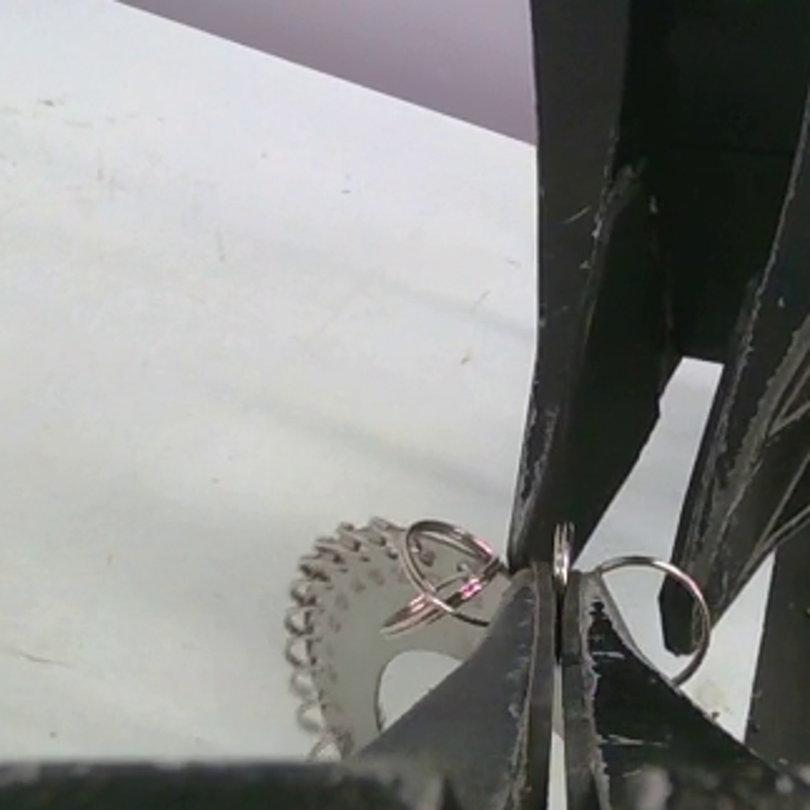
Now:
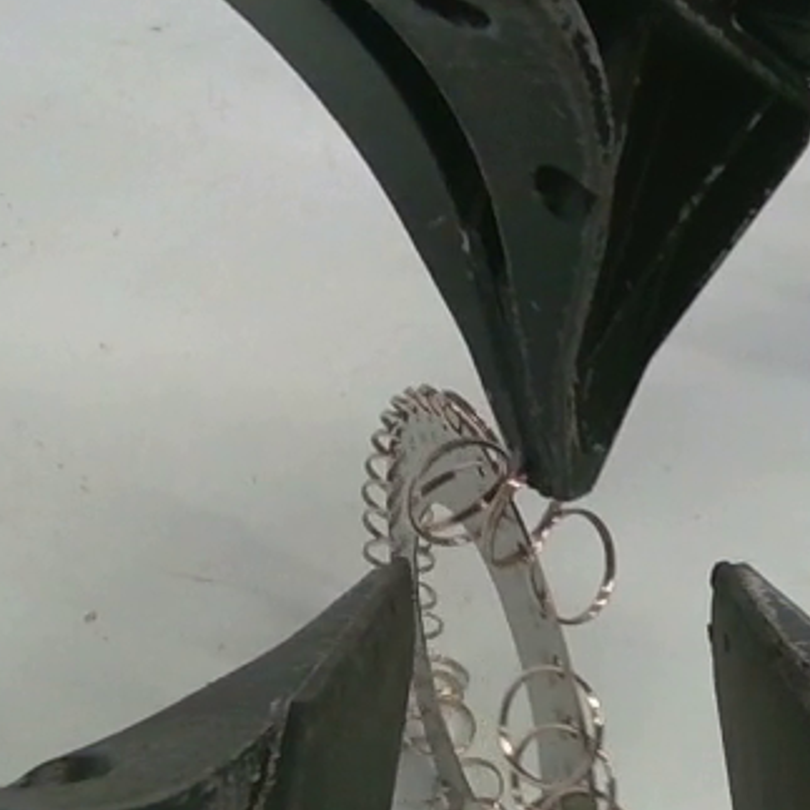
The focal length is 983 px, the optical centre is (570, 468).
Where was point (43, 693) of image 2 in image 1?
out of view
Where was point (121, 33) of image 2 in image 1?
[9, 102]
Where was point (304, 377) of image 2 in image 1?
[175, 458]
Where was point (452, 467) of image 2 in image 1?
moved
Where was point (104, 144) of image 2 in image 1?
out of view
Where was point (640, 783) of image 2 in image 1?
out of view
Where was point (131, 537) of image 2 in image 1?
out of view
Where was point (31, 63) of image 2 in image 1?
out of view
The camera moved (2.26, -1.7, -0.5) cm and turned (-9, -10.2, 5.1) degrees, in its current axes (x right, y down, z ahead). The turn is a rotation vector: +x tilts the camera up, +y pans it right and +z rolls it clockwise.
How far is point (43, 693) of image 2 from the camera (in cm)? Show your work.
Match in image 1: out of view, so can't triangulate
Depth ≈ 30.8 cm
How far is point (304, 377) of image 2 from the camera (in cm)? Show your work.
Match in image 1: (175, 458)
Lens distortion: small
With the camera's turn undone = (175, 458) rotated by (9, 10.2, -5.1) degrees = (357, 333)
Disparity in x = 357 − 304 = 53 px
Pixels from centre = 357 − 570 = -213 px
Depth = (focal length × move right − pixels from centre × move ahead) ÷ disparity = (983 × 2.26 − (-213) × (-0.5)) ÷ 53 = (2221.58 − 106.5) ÷ 53 = 2115.08 ÷ 53 = 39.9 cm
